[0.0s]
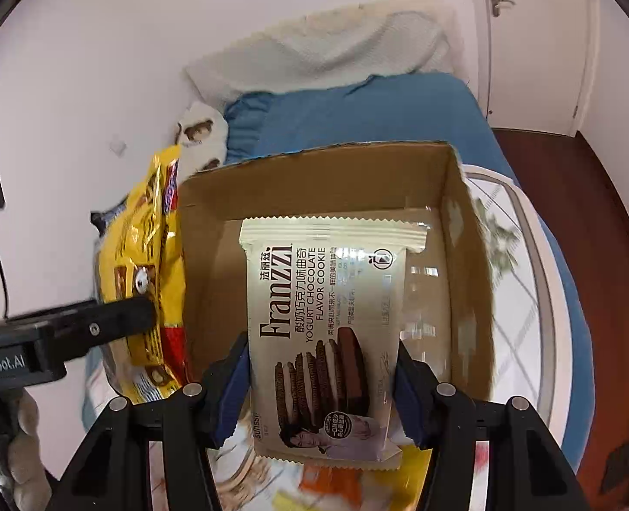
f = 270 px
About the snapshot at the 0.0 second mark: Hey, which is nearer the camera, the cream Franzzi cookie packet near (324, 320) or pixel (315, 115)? The cream Franzzi cookie packet near (324, 320).
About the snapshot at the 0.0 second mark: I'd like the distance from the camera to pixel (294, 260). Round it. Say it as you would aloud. Ten centimetres.
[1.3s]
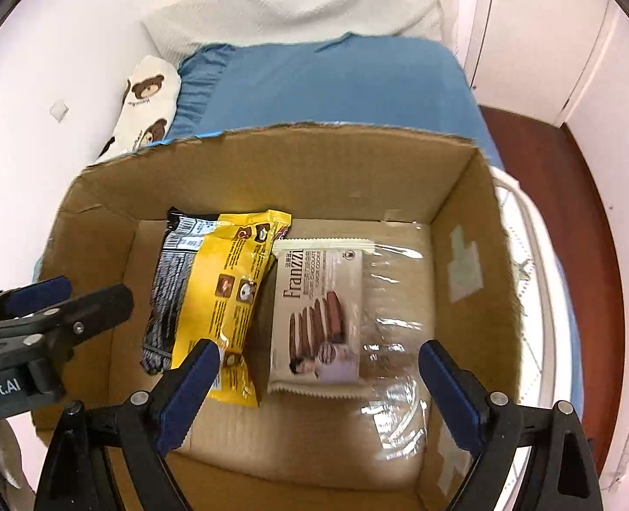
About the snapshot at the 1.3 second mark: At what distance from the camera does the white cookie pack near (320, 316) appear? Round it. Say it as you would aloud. Seventeen centimetres.
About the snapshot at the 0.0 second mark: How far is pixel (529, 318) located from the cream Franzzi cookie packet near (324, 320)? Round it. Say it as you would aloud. Twenty-five centimetres.
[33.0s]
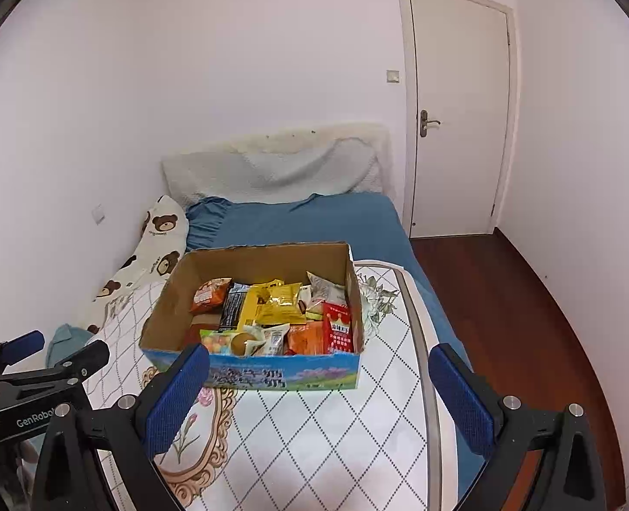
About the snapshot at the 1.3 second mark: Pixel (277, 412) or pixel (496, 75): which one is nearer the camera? Pixel (277, 412).
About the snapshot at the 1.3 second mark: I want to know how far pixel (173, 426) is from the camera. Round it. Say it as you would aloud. Six centimetres.
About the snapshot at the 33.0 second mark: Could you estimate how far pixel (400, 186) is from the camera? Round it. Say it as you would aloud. One hundred seventy-five centimetres.
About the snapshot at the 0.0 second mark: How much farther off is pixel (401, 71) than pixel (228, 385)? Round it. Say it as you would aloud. One hundred one centimetres.
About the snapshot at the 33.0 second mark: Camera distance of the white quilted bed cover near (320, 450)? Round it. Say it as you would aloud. Twenty-nine centimetres.
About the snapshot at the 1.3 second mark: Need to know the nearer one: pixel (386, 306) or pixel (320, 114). Pixel (386, 306).
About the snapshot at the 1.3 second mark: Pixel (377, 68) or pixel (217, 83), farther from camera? Pixel (217, 83).
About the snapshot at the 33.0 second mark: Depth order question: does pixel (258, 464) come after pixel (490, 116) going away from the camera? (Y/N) N.
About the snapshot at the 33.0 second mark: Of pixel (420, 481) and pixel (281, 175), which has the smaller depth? Pixel (420, 481).
